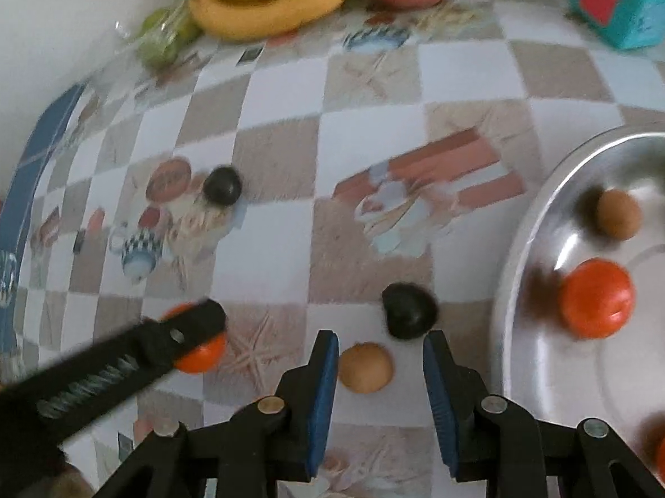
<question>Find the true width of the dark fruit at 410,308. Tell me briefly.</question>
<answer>My estimate is 2.4 cm.</answer>
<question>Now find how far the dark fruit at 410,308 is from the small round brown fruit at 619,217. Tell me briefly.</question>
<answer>I'd say 11.5 cm.</answer>
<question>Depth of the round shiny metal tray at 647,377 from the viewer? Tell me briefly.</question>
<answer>Roughly 13.0 cm.</answer>
